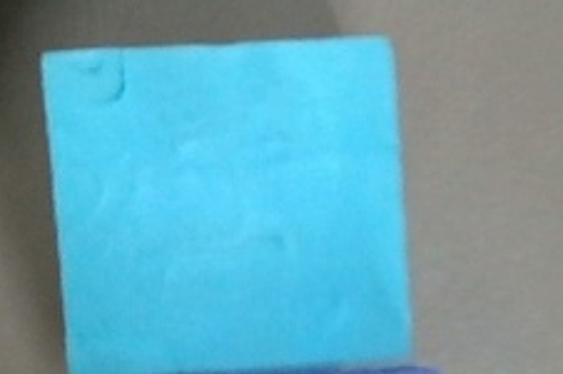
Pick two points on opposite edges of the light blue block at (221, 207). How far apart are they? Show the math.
Real size ≈ 6.1 cm
Opposite edges: (59, 220), (399, 193)
Apparent size = √((399 − 59)² + (220 − 193)²) = 341 px
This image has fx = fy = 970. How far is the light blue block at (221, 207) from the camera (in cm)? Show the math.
Depth = focal length × real size / apparent size = 970 × 6.1 / 341 = 17.4 cm
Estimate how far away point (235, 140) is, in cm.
17.0
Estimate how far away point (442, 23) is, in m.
0.229
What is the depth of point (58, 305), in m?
0.234
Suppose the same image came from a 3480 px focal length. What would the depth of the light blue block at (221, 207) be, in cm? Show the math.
Depth = focal length × real size / apparent size = 3480 × 6.1 / 341 = 62.3 cm
